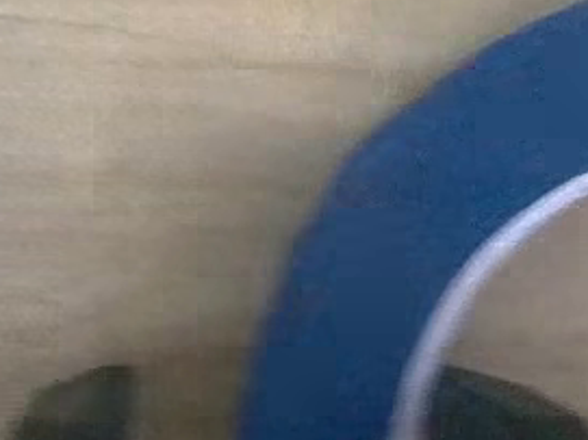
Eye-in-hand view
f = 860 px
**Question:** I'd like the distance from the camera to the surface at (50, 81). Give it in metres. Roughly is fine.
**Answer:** 0.10

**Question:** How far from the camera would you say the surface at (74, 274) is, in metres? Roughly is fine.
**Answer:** 0.10

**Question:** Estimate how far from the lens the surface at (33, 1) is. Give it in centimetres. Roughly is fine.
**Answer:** 10

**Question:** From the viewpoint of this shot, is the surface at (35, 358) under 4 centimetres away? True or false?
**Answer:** false

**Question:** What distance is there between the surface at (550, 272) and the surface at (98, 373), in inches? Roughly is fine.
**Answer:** 2

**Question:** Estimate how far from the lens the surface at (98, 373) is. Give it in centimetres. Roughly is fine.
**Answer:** 9

